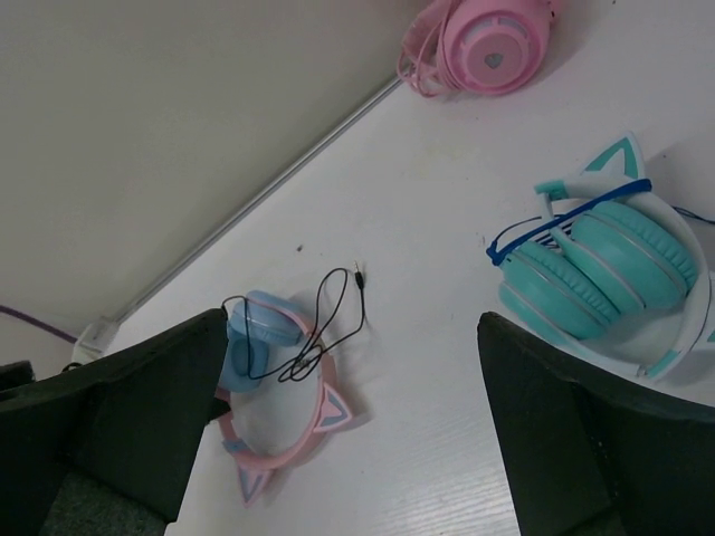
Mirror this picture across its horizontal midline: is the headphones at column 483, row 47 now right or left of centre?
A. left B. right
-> B. right
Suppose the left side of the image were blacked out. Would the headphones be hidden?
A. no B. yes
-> A. no
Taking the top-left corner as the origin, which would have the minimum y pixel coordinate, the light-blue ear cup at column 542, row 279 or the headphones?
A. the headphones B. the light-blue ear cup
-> A. the headphones
